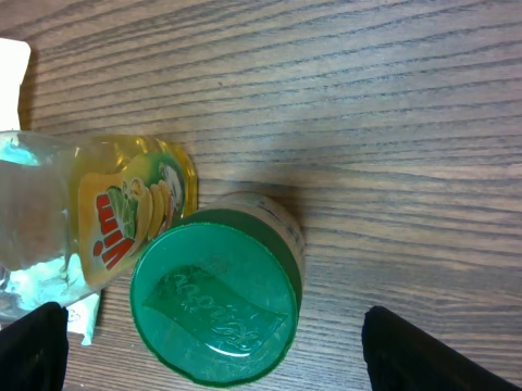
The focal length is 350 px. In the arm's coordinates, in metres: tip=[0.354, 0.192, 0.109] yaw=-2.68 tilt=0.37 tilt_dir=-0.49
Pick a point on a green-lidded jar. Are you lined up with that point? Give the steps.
Green-lidded jar: at (216, 286)
Going straight down, the gripper lands at: (244, 278)
Gap right in the image ≈ -0.011 m
Gap up in the image ≈ -0.004 m
Image right, in the arm's axes = (cos(yaw), sin(yaw)) = (cos(-2.68), sin(-2.68)) = (-0.895, -0.445)
Image up, in the arm's axes = (-sin(yaw), cos(yaw)) = (0.445, -0.895)
Move = gap right * image right + gap up * image up = -0.011 * (-0.895, -0.445) + (-0.004) * (0.445, -0.895) = (0.008, 0.008) m
Target = tip + move = (0.354, 0.192) + (0.008, 0.008) = (0.362, 0.200) m
Distance to move = sqrt(0.008^2 + 0.008^2) = 0.011 m
Lined up (within 0.02 m)? 0.011 < 0.02, so yes
